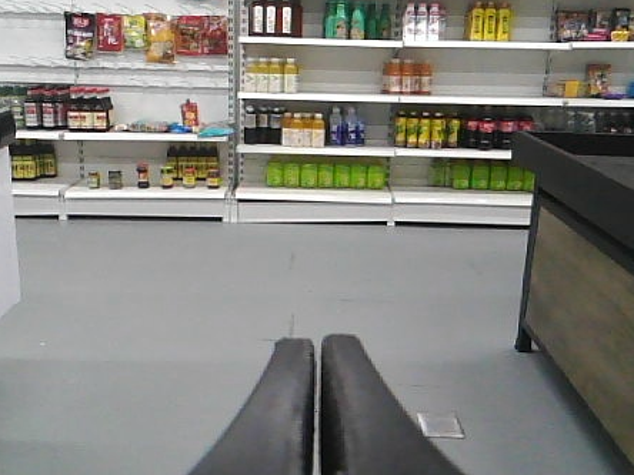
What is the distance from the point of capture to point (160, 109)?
4086mm

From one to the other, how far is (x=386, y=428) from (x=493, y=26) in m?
3.974

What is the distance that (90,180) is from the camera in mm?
3941

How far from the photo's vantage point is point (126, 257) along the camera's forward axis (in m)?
3.294

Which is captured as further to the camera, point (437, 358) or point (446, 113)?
point (446, 113)

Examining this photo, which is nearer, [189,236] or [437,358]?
[437,358]

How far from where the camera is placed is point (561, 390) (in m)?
2.159

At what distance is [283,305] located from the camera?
2760 mm

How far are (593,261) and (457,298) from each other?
43.07 inches

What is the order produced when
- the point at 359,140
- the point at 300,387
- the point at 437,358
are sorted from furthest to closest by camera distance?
1. the point at 359,140
2. the point at 437,358
3. the point at 300,387

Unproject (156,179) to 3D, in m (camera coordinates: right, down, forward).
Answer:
(-0.924, -0.337, 4.050)

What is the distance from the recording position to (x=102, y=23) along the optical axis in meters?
3.932

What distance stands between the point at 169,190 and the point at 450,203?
5.096 feet

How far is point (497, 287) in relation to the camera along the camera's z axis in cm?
300.1

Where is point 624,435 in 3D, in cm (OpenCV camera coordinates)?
(69.5, 44.8, 163.4)

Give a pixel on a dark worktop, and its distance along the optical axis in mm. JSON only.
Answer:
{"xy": [613, 179], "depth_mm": 1506}

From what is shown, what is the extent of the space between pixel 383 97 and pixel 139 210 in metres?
1.472

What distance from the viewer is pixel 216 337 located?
8.075ft
